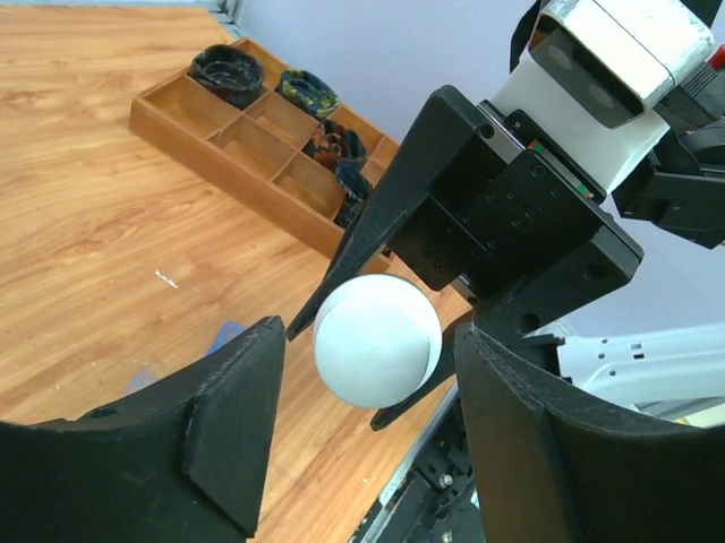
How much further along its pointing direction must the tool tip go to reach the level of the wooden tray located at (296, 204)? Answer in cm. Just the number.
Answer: 31.3
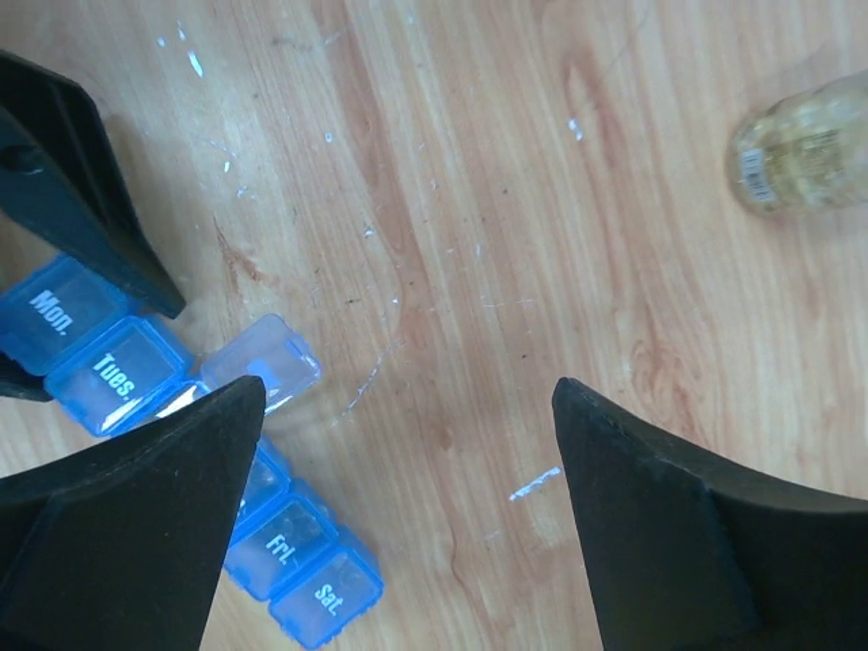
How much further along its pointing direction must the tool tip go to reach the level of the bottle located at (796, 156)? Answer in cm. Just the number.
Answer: 9.9
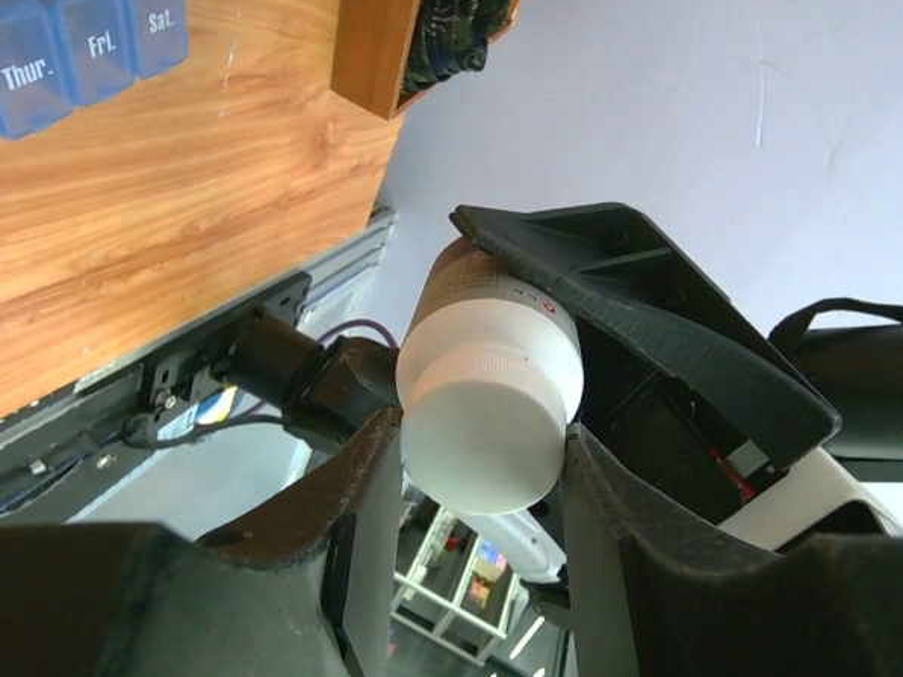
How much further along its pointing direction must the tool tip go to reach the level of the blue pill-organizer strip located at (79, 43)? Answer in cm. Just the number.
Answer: 12.0
